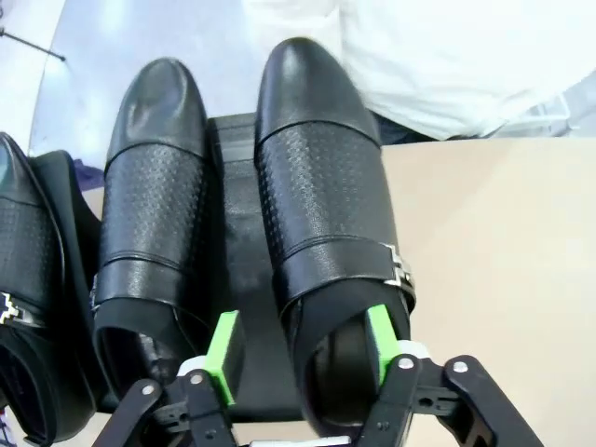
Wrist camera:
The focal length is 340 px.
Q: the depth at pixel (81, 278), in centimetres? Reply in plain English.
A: The depth of pixel (81, 278) is 24.6 centimetres.
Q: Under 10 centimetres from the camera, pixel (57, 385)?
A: No.
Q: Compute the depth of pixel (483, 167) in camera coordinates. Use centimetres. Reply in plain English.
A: Measured from the camera, pixel (483, 167) is 34.9 centimetres away.
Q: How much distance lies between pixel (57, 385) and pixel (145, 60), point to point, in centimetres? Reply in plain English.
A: A string stretched from pixel (57, 385) to pixel (145, 60) would measure 158.4 centimetres.
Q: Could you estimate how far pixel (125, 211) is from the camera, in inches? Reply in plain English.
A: Pixel (125, 211) has a depth from the camera of 7.1 inches.
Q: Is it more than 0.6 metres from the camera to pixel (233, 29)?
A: Yes.
